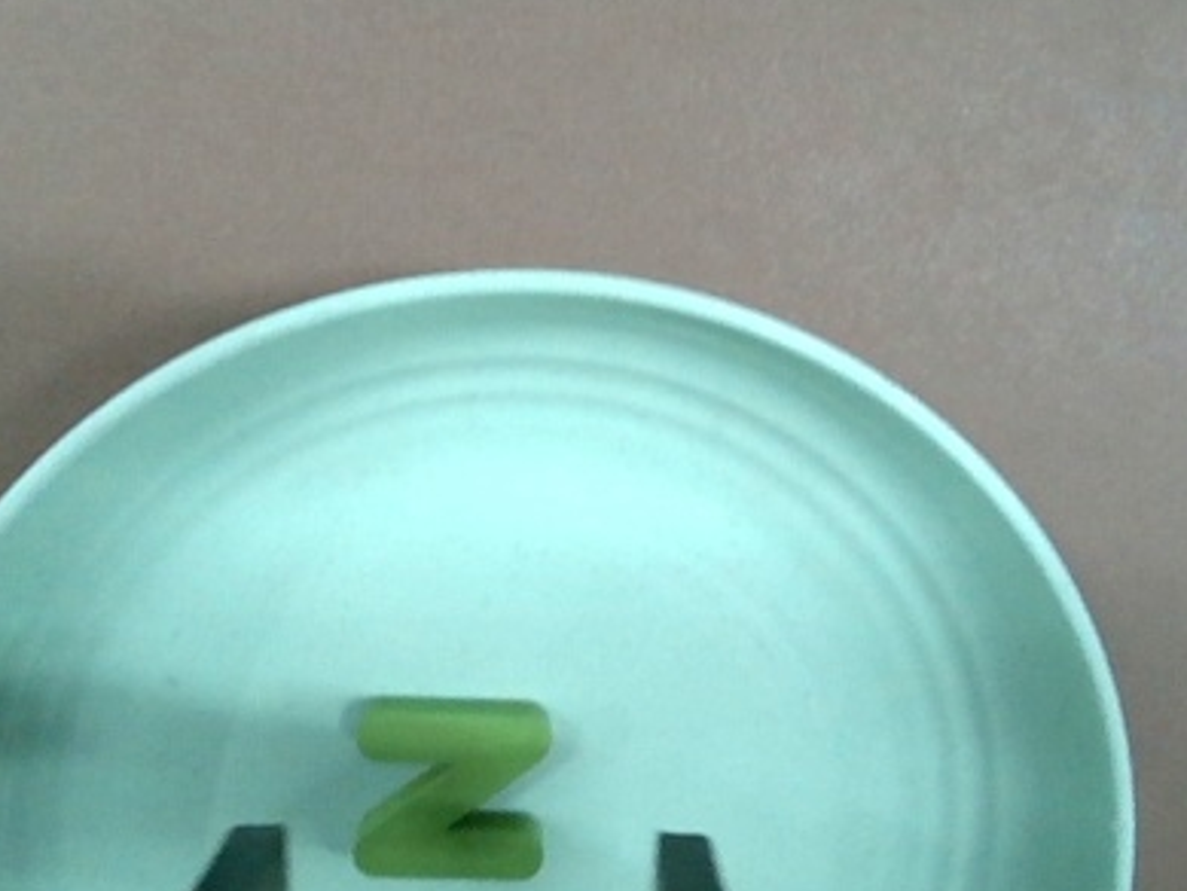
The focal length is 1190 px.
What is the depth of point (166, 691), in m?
0.19
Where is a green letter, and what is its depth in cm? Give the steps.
Pixel: (428, 831)
Edge pixels: (451, 878), (455, 701)
Size in pixels = sqrt((455 - 451)^2 + (878 - 701)^2) = 177 px
Actual size ≈ 3.0 cm
Depth = focal length * actual size / size in pixels = 1190 * 3.0 / 177 = 20.2 cm
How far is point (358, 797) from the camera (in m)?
0.20
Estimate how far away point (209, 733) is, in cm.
19.1
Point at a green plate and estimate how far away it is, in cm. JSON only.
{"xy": [627, 505], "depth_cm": 19.0}
